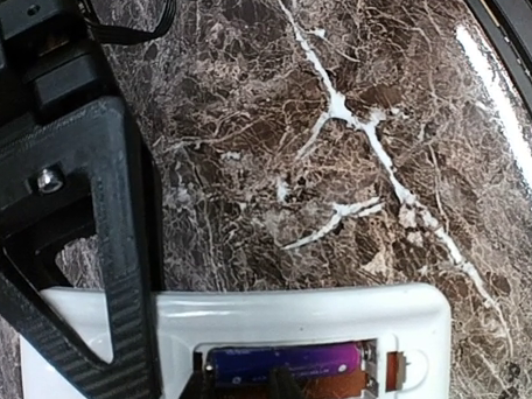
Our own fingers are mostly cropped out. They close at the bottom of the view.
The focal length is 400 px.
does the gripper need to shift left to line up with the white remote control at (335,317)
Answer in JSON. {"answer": false}
